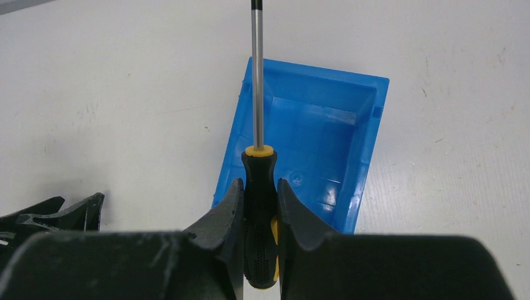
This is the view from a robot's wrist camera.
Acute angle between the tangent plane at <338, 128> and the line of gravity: 89 deg
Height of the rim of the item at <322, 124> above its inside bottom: 11.0 cm
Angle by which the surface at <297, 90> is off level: 88 deg
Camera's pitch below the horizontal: 77 deg
